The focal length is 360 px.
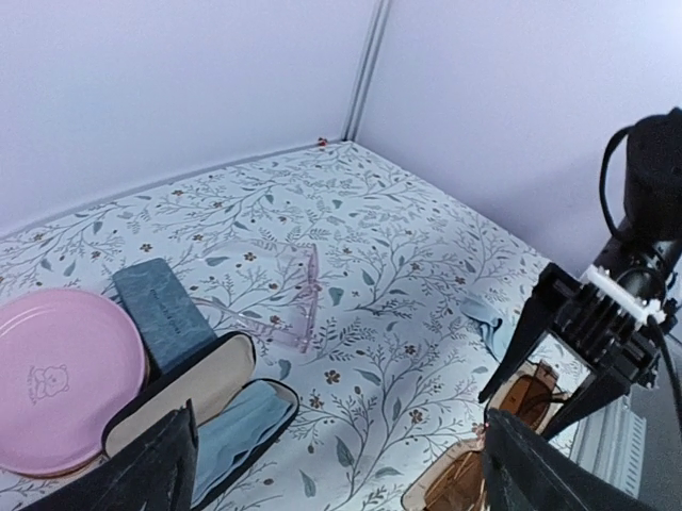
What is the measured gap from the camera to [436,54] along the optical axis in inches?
28.44

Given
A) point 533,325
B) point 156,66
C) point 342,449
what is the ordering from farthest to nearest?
point 156,66 > point 342,449 > point 533,325

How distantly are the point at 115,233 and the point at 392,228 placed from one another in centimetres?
43.7

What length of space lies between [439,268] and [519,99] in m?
0.41

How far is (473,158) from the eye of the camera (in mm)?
759

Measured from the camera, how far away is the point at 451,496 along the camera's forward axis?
0.503 feet

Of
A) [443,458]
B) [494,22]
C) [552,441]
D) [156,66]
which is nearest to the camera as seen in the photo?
[443,458]

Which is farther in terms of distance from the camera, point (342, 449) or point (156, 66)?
point (156, 66)

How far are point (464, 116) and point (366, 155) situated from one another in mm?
249

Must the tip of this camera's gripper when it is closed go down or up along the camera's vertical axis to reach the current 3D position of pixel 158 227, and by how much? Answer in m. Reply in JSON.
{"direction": "up", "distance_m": 0.085}

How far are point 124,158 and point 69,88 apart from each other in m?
0.15

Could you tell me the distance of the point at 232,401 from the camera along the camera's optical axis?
289 millimetres

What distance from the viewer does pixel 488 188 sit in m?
0.76

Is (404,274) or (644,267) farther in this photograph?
(404,274)

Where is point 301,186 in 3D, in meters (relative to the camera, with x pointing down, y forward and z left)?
(-0.115, 0.652, 0.067)

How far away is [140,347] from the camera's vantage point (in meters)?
0.28

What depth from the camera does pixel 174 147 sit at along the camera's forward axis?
0.58m

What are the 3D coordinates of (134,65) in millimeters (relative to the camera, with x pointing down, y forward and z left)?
(-274, 434, 301)

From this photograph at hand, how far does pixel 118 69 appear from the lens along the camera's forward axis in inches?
16.44

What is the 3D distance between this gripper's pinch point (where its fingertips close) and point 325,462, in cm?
23.1

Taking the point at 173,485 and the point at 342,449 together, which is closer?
the point at 173,485

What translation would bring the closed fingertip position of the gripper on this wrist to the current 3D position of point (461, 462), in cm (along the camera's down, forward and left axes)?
(6.7, 7.8, -6.9)

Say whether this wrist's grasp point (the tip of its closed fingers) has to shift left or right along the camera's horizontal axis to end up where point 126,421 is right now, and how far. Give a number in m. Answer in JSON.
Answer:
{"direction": "left", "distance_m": 0.149}

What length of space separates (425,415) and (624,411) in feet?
1.10

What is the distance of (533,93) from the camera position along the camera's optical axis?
617 millimetres

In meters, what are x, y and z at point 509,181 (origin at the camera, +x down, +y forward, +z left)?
(-0.150, 0.722, -0.374)

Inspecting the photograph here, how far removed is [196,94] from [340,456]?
57.5 centimetres
